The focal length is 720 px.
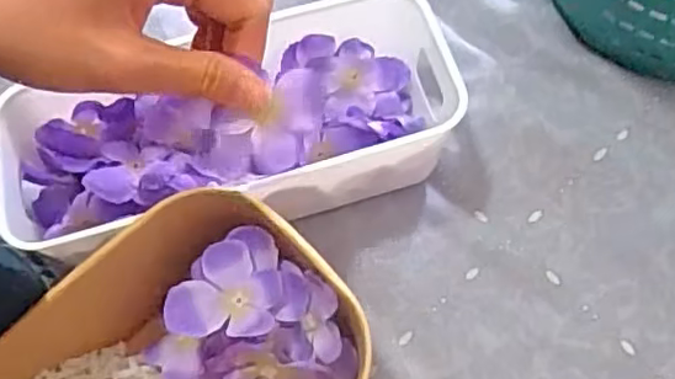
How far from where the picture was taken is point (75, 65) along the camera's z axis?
0.251 meters

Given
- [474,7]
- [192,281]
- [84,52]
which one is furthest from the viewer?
[474,7]

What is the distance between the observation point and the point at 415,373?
335 millimetres

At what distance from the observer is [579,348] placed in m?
0.336

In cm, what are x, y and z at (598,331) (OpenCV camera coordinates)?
(12.3, 6.7, 33.8)

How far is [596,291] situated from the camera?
344 mm

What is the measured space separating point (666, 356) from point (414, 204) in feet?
0.448

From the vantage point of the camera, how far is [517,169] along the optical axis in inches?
14.43

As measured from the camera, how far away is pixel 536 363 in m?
0.334

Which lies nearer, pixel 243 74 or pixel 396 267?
pixel 243 74

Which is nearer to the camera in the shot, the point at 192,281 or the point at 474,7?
the point at 192,281

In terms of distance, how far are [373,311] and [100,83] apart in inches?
6.62

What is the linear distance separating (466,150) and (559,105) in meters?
0.054

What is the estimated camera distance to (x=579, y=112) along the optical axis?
0.371m

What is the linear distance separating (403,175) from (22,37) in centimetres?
18.4

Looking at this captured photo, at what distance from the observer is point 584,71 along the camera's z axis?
382 millimetres

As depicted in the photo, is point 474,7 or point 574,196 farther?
point 474,7

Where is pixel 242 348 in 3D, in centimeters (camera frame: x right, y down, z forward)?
(-3.9, 6.5, 29.2)

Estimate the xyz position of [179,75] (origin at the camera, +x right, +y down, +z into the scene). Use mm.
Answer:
(-59, -42, 266)

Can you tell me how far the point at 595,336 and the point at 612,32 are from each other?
0.153 m

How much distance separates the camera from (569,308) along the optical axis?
343 mm

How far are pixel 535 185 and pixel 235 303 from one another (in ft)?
0.535

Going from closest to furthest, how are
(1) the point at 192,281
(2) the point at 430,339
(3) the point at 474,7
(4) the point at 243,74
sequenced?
1. (4) the point at 243,74
2. (1) the point at 192,281
3. (2) the point at 430,339
4. (3) the point at 474,7
